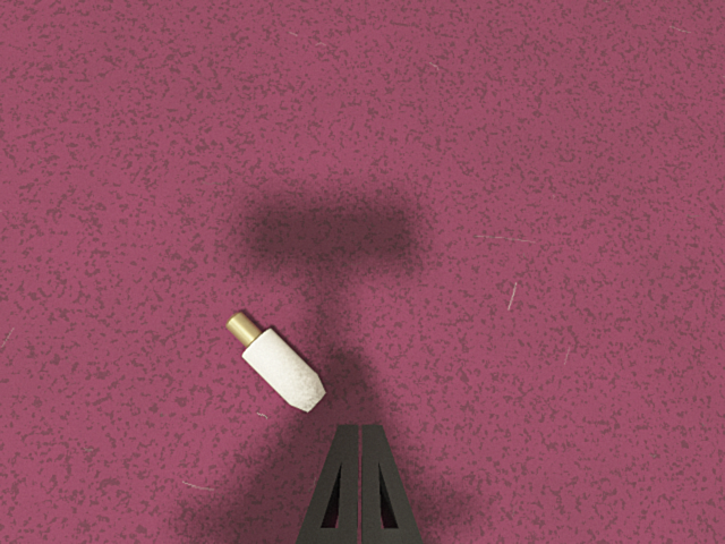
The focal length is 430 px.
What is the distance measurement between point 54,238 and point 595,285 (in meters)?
0.234

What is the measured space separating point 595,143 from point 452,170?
2.96 inches

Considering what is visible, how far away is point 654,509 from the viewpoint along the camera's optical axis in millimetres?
179

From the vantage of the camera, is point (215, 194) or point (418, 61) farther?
point (418, 61)

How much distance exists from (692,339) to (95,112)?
0.286 m

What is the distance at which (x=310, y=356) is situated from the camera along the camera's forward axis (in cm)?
17.7

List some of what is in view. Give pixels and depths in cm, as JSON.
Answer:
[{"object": "plug", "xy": [278, 363], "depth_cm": 16.1}]

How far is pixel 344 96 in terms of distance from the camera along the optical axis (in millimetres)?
203

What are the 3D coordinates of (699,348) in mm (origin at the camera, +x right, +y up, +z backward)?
(153, -35, -196)

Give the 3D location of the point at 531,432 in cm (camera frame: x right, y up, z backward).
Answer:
(7.1, -6.7, -18.0)

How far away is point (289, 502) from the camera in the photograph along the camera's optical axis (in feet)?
0.542

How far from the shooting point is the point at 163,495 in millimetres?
161

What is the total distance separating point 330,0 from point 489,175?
11.7cm

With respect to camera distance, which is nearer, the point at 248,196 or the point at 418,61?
the point at 248,196

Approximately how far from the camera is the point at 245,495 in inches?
6.46

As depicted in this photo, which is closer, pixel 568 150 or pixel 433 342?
pixel 433 342

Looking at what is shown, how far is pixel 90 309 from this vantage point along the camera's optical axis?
17.2 cm

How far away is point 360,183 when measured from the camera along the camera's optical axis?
19.5 cm
